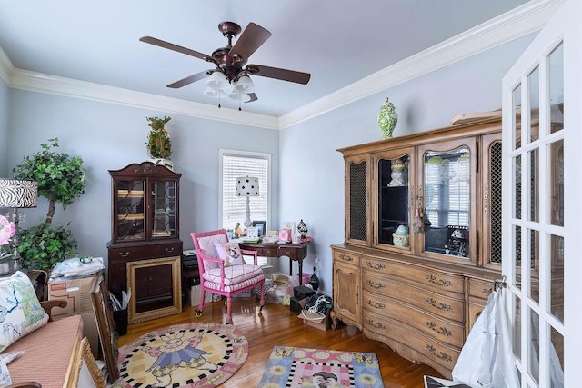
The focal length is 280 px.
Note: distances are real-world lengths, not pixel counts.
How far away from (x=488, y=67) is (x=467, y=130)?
0.64 metres

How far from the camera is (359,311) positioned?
263 centimetres

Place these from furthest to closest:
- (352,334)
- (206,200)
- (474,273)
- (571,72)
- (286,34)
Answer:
1. (206,200)
2. (352,334)
3. (286,34)
4. (474,273)
5. (571,72)

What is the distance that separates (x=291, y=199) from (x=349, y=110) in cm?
166

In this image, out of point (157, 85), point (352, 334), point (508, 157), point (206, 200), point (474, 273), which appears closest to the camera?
point (508, 157)

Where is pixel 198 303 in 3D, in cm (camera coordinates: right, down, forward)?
(-118, 141, 359)

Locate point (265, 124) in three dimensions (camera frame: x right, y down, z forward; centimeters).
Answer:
(-42, -114, 456)

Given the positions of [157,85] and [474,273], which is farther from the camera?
[157,85]

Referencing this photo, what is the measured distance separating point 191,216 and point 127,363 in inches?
77.9

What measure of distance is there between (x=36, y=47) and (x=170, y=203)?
76.0 inches

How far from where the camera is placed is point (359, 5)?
1915 millimetres

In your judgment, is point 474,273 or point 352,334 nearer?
point 474,273

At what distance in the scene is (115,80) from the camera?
320 centimetres

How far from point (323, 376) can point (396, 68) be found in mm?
2852

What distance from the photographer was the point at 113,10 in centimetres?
199

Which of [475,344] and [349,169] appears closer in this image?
[475,344]

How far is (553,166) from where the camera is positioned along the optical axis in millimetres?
990

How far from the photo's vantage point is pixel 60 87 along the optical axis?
3.18 meters

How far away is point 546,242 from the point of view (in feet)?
3.42

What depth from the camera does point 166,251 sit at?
3.36 metres

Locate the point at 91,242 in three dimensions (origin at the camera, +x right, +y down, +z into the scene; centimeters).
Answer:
(-239, 58, 335)

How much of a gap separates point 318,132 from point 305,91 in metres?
0.64

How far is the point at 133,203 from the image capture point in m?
3.34
